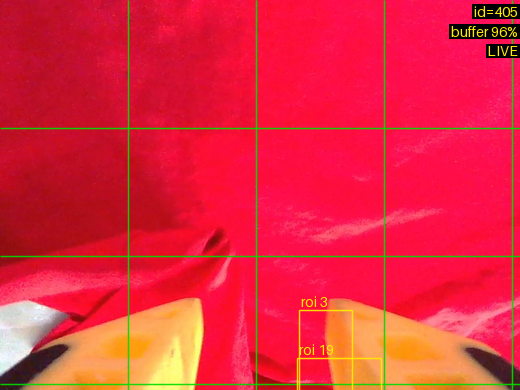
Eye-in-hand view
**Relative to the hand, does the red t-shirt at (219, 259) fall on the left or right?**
left

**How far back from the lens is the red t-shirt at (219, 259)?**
153 millimetres

